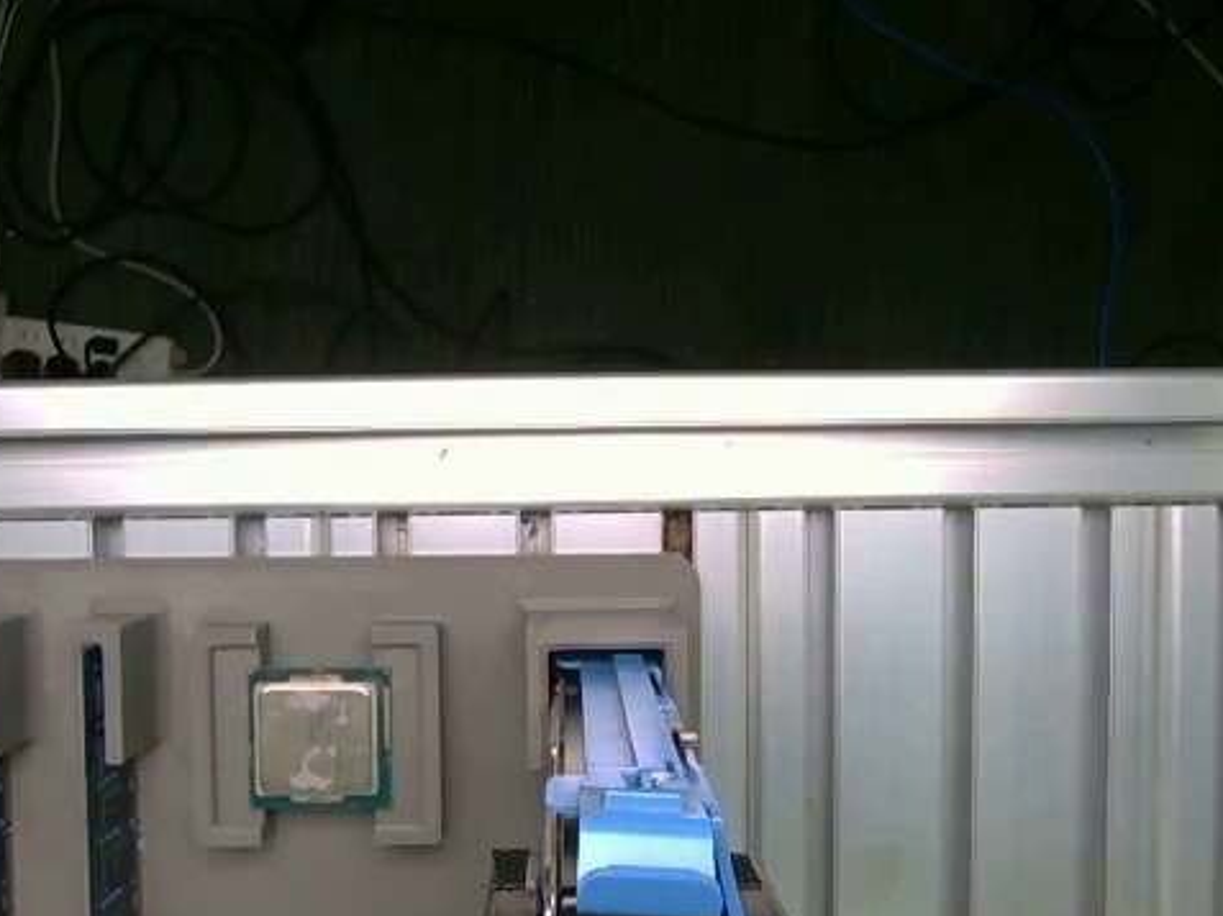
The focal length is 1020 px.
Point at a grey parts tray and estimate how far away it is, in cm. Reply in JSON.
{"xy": [449, 606], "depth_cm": 27.6}
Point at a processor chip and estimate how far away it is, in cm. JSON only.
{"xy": [319, 740], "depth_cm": 26.5}
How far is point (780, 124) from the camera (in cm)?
109.7
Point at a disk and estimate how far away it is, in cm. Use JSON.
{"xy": [629, 760], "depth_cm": 16.4}
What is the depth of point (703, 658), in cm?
28.7
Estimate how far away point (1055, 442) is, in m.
0.287
